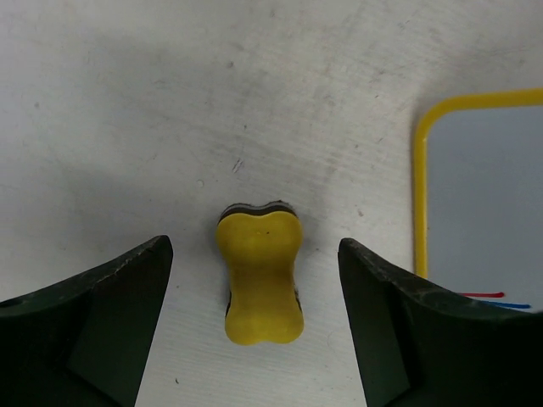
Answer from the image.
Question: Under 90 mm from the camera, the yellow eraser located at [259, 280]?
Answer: No

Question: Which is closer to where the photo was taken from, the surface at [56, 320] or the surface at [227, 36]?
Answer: The nearer one is the surface at [56, 320].

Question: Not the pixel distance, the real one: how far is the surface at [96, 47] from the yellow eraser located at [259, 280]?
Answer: That's roughly 125 mm.

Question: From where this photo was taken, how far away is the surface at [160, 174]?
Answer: Somewhere near 159 mm.

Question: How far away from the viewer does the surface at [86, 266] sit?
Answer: 172 mm, roughly.

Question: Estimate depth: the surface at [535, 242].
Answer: About 180 mm from the camera.

